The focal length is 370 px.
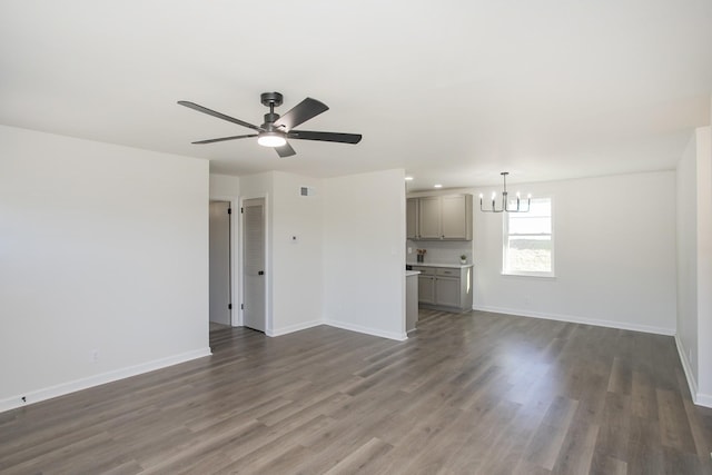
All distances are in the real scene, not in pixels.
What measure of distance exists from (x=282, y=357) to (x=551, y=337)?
152 inches

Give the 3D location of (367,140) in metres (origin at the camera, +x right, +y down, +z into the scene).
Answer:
(0.12, -1.00, 3.84)

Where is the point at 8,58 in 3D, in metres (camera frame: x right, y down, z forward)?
(-1.94, -1.00, 2.08)

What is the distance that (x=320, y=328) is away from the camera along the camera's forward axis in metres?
6.00

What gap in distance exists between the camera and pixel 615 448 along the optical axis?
265cm

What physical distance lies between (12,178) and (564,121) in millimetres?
4872

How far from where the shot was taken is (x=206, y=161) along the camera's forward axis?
15.4 ft

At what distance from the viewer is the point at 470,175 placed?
5953 mm

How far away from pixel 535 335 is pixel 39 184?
6311 millimetres

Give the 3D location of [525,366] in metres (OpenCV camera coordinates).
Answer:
(1.94, 1.48, 4.27)

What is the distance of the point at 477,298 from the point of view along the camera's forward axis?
7496mm

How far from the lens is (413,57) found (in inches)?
81.7

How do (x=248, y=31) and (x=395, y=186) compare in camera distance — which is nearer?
(x=248, y=31)

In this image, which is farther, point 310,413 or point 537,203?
point 537,203

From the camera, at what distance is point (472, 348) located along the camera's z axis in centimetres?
494

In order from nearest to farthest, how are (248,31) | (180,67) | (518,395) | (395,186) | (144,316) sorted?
(248,31) < (180,67) < (518,395) < (144,316) < (395,186)

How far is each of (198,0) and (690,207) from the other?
15.3ft

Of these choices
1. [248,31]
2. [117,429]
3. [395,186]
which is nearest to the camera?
[248,31]

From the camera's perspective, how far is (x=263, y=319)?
18.9 feet

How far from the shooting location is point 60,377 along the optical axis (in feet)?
11.7

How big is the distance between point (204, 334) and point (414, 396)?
9.06 feet

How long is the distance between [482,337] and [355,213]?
8.75ft

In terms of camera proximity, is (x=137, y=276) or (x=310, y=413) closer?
(x=310, y=413)
